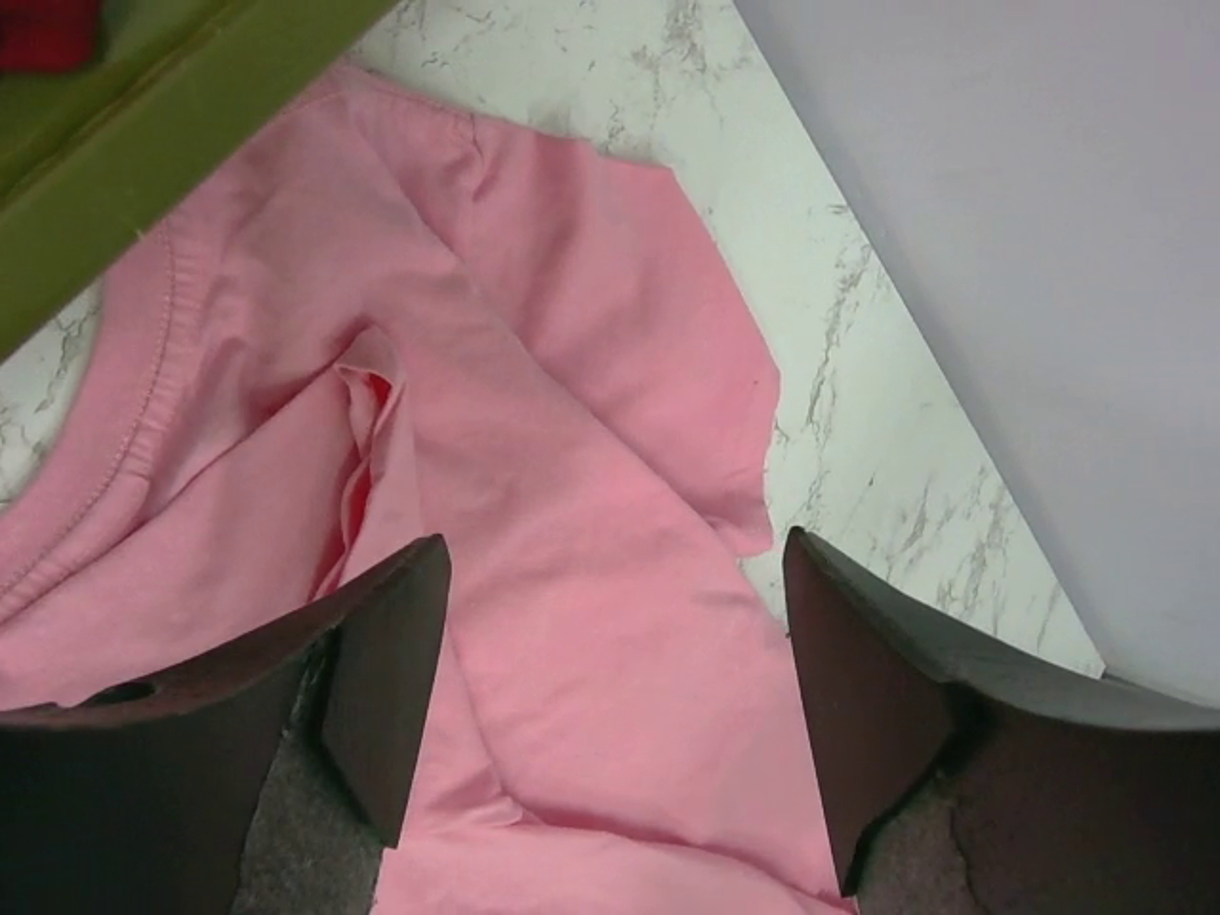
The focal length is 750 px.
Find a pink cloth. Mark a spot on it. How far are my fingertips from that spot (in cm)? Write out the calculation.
Where the fingertips would meet: at (612, 554), depth ≈ 14.9 cm
Pink cloth: at (422, 319), depth ≈ 24.9 cm
Ahead = object depth - fingertip depth = 24.9 - 14.9 = 10.0 cm
Right of the fingertips ≈ -6.5 cm
Down from the fingertips ≈ -6.6 cm
Distance = sqrt(ahead^2 + right^2 + down^2) = sqrt(10.0^2 + (-6.5)^2 + (-6.6)^2) = 13.6 cm
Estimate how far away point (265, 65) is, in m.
0.080
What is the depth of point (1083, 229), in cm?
32.9
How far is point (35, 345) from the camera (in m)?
0.199
